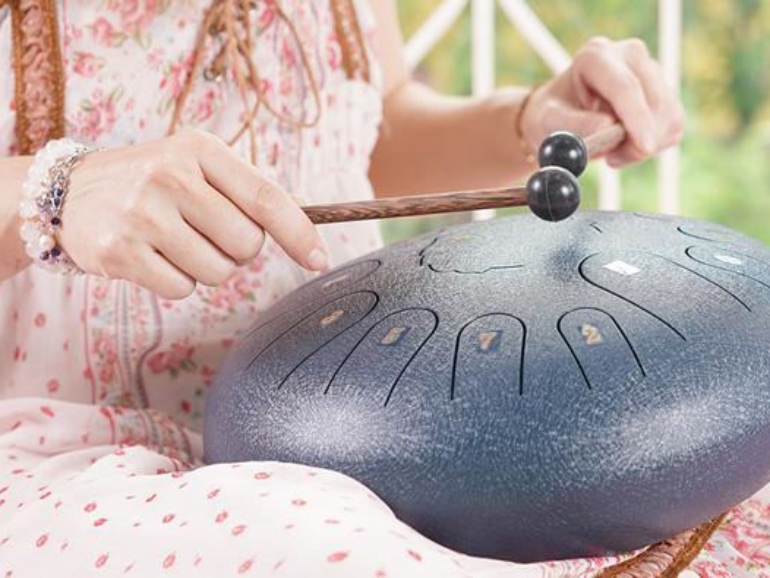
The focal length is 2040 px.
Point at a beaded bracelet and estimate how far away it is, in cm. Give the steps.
Location: (49, 204)
Opposite edges: (43, 268), (56, 139)
Apparent size = √((56 - 43)² + (268 - 139)²) = 130 px
Real size ≈ 6.6 cm
Distance from the camera = focal length · real size / apparent size = 2040 · 6.6 / 130 = 103.6 cm
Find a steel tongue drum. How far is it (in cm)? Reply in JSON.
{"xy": [542, 379], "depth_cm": 94.3}
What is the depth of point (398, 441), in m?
0.950
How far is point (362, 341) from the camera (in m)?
0.998
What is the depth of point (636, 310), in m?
0.987
